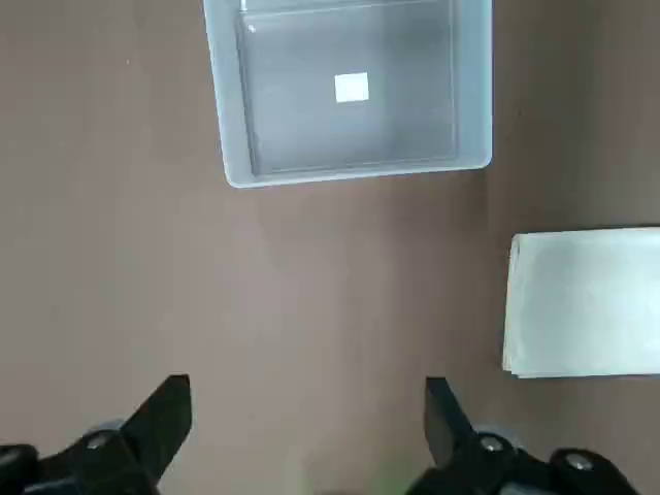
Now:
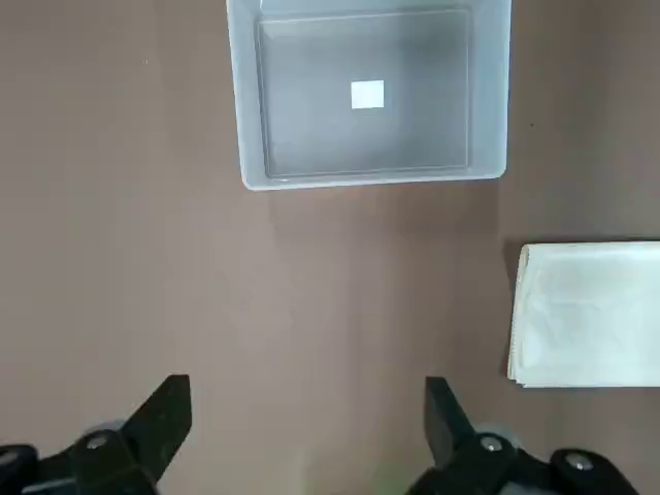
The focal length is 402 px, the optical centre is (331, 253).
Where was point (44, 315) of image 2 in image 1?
[35, 319]
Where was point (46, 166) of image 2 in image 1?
[30, 170]
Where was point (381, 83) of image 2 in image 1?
[364, 75]
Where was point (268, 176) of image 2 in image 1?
[254, 174]
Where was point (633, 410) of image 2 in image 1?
[629, 398]
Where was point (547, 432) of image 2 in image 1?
[543, 422]
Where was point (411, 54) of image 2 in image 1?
[395, 45]
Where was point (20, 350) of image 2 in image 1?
[11, 355]
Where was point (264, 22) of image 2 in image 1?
[245, 16]
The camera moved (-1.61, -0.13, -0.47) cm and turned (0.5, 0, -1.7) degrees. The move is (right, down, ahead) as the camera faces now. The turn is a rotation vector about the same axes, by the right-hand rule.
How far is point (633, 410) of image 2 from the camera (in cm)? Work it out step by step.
Match in image 1: (629, 398)
Lens distortion: small
Corrected for the turn = (629, 398) rotated by (-0.5, 0, 1.7) degrees = (625, 411)
Shift in x = 625 − 633 = -8 px, too small to triangulate
Depth ≈ 64.2 cm
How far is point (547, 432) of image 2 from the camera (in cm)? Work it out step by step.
Match in image 1: (543, 422)
Lens distortion: small
Corrected for the turn = (543, 422) rotated by (-0.5, 0, 1.7) degrees = (539, 432)
Shift in x = 539 − 547 = -8 px, too small to triangulate
Depth ≈ 65.0 cm
